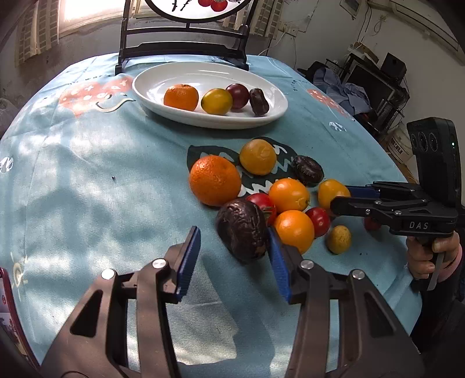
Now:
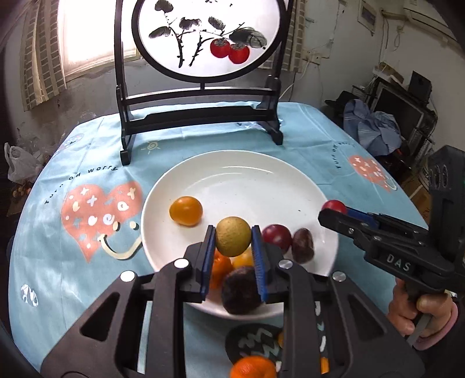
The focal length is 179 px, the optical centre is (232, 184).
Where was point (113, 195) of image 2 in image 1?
[108, 84]
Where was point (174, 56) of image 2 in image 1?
[170, 3]
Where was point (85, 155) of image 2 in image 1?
[82, 75]
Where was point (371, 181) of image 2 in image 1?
[326, 105]
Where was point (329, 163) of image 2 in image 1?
[287, 86]
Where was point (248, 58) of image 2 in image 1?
[225, 8]
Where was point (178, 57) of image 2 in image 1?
[172, 4]
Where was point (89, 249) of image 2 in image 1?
[80, 110]
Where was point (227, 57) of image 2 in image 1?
[209, 6]
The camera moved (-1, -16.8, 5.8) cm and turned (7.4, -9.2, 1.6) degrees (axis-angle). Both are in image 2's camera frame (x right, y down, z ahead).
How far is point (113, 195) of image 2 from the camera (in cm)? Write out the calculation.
In image 1: (108, 84)
Lens distortion: too large to triangulate
Depth by eye ≈ 24.0 cm
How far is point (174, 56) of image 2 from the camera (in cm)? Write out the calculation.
In image 1: (170, 3)
Lens distortion: too large to triangulate
Depth by eye ≈ 27.4 cm
